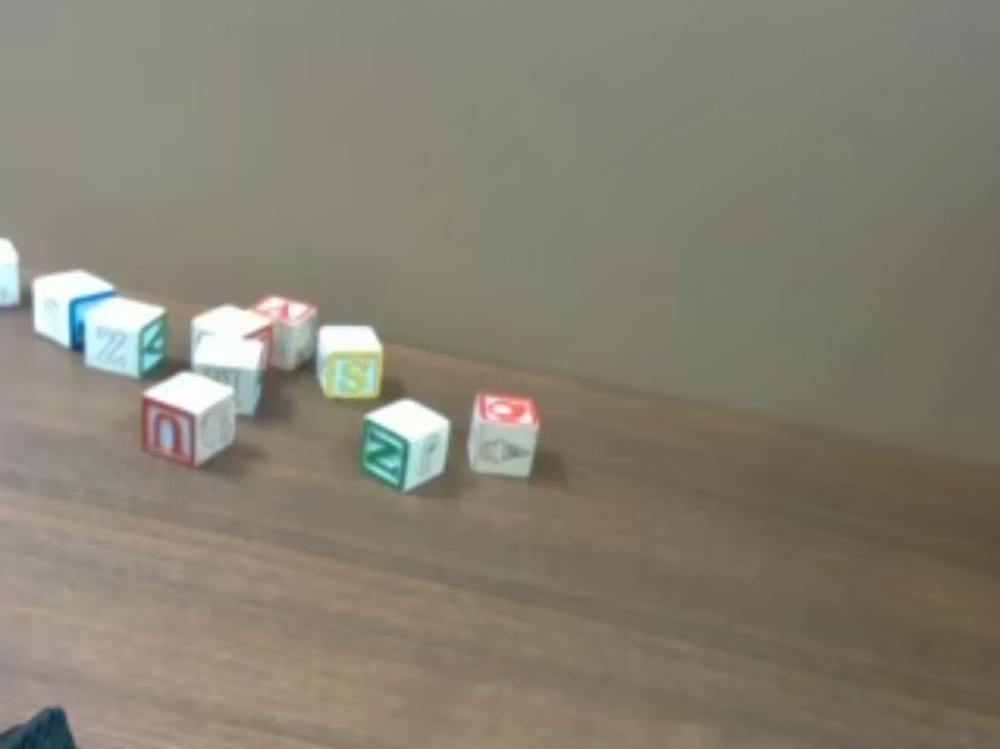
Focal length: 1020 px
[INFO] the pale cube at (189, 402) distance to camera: 0.45m
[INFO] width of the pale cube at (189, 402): 0.04m
